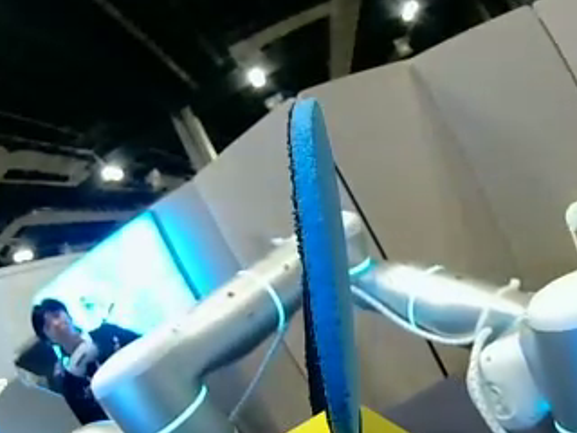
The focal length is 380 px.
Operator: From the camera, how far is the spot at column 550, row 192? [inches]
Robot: 67.6 in.
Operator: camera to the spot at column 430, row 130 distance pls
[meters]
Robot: 1.875 m.
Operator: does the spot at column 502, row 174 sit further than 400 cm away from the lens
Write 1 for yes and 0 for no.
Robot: 0
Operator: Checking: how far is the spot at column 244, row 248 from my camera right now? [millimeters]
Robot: 2094 mm.
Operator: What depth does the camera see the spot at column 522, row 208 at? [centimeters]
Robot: 180.5 cm.
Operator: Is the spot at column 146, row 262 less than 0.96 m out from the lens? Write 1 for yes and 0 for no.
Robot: 0
